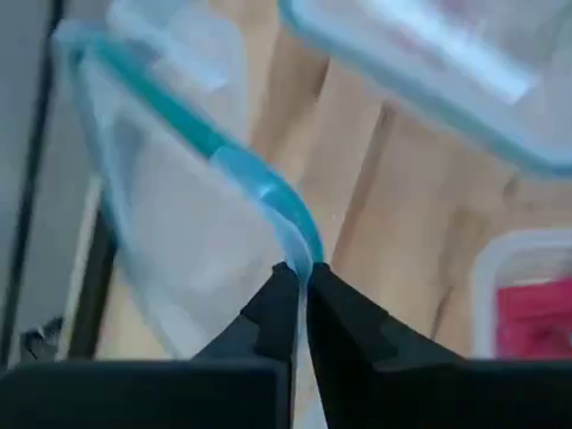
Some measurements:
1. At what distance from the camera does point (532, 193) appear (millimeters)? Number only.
244
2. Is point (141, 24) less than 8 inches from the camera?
nope
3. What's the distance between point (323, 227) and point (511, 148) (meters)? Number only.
0.13
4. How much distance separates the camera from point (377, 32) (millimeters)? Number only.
270
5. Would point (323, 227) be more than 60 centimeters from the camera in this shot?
nope
